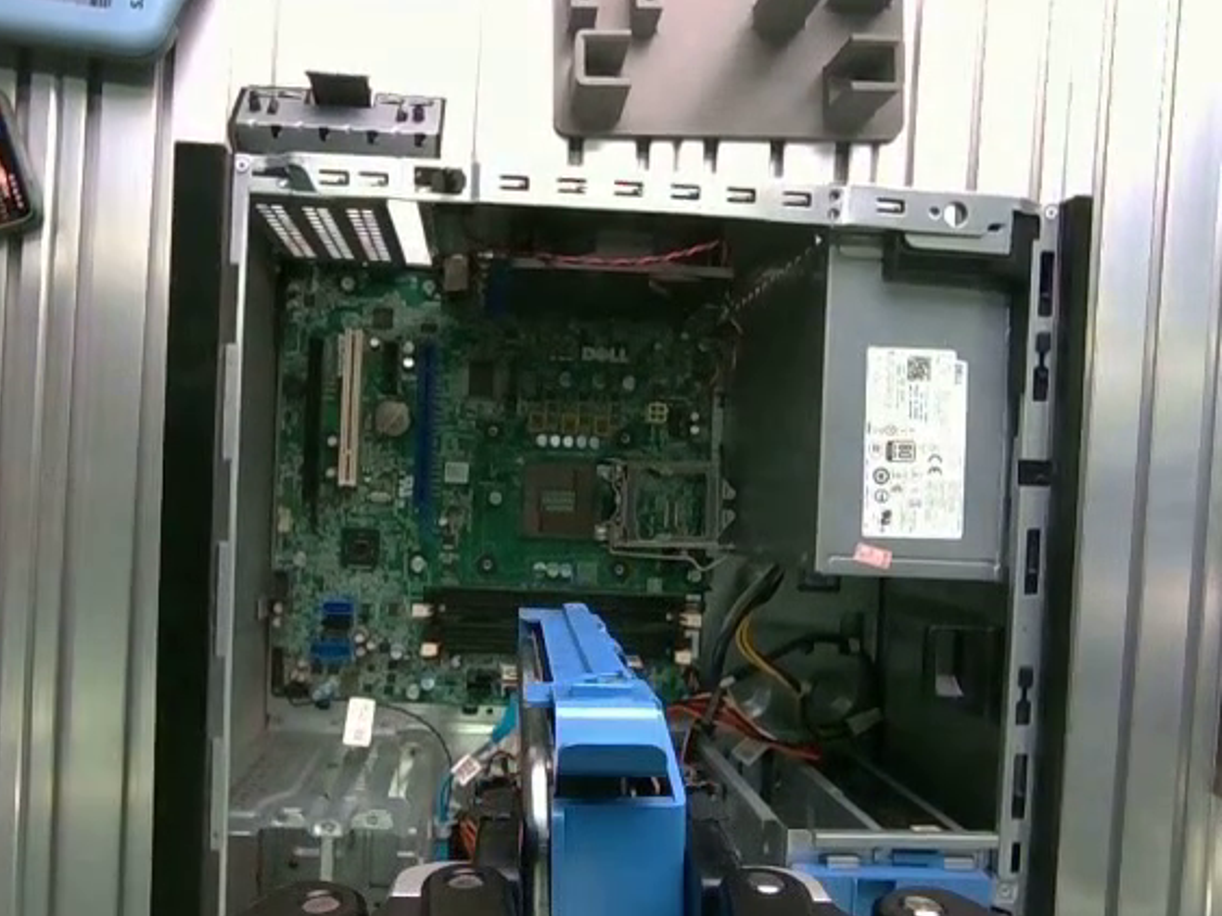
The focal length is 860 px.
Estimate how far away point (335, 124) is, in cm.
36.3
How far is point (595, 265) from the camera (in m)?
0.343
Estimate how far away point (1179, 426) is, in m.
0.518
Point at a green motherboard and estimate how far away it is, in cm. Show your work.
Position in the image: (491, 456)
Endpoints: (276, 482), (725, 497)
Size in pixels = sqrt((725 - 276)**2 + (497 - 482)**2) = 449 px
Physical size ~ 24.9 cm
Distance from the camera = focal length * physical size / size in pixels = 860 * 24.9 / 449 = 47.7 cm
